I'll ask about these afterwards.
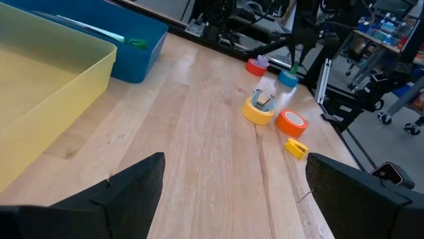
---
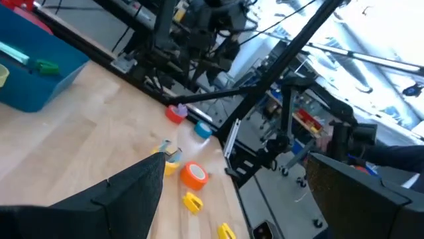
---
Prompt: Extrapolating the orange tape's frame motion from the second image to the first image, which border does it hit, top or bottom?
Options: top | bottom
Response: top

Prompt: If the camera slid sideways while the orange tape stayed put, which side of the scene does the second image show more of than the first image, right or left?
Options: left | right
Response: right

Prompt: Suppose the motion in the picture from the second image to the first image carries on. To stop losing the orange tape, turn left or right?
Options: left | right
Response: right

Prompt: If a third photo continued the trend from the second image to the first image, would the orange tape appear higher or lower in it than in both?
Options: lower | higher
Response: higher

